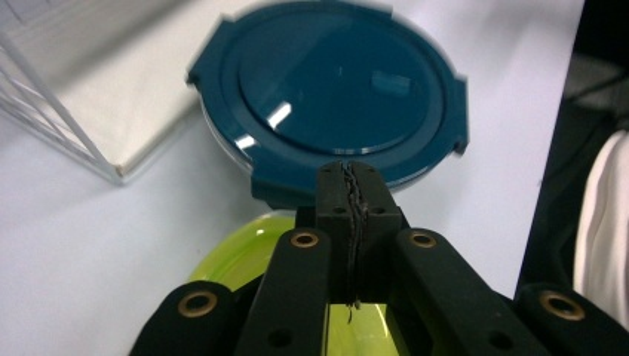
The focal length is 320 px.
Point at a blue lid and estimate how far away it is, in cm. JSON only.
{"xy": [334, 92], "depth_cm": 16.7}
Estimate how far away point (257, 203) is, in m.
0.207
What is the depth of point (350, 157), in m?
0.151
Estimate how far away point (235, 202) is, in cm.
20.6
